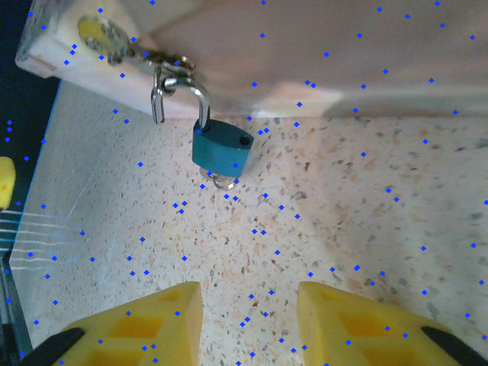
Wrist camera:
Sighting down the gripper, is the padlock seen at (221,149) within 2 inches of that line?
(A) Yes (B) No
(A) Yes
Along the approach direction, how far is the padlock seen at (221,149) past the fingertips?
2 inches
